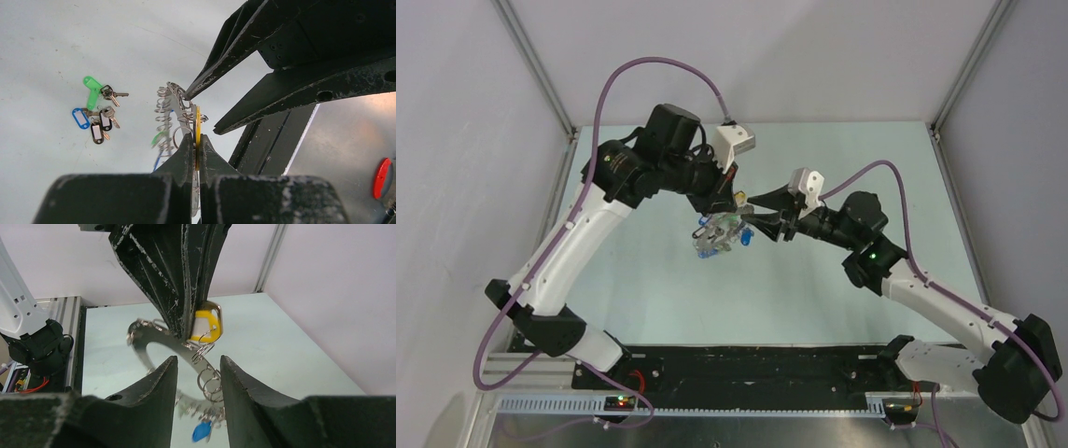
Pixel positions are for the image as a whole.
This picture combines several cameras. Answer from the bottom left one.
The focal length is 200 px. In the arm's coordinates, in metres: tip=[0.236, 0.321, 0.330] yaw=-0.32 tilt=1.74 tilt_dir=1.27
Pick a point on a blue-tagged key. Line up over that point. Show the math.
Blue-tagged key: pixel (201, 431)
Spot straight below the gripper: (198, 359)
Offset right in the picture: about 0.045 m
Offset up in the picture: about 0.082 m, after correcting for the viewing angle (in raw pixels, the point is below the landing spot)
Picture right, in the arm's axes = (cos(yaw), sin(yaw)) = (cos(-0.32), sin(-0.32)) = (0.949, -0.315)
Picture up, in the arm's axes = (-sin(yaw), cos(yaw)) = (0.315, 0.949)
Move = offset right * picture right + offset up * picture up = 0.045 * (0.949, -0.315) + 0.082 * (0.315, 0.949) = (0.069, 0.064) m
New position = tip + move = (0.236, 0.321) + (0.069, 0.064) = (0.305, 0.385) m
Length of the move = sqrt(0.069^2 + 0.064^2) = 0.094 m
Lined up before moving (within 0.02 m)? 0.094 >= 0.02, so no
